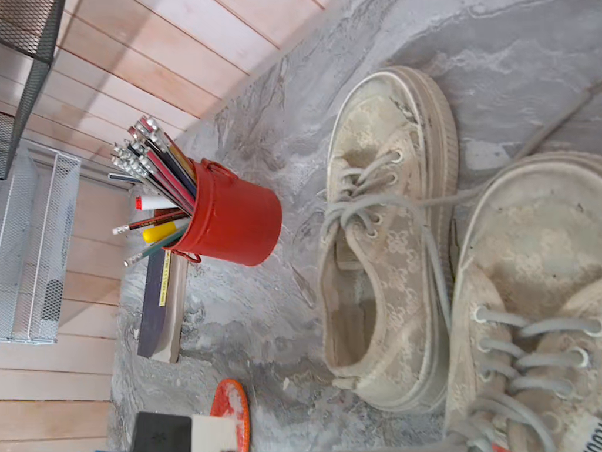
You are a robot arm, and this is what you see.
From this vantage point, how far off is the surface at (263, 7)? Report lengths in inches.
20.1 inches.

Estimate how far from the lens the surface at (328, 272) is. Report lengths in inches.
11.8 inches.

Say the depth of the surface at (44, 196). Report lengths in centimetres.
64.2 centimetres.

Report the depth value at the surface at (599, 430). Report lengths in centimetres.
20.9 centimetres.

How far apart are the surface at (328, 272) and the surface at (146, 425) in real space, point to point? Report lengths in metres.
0.173 metres.

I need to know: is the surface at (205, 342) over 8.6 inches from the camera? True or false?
True.

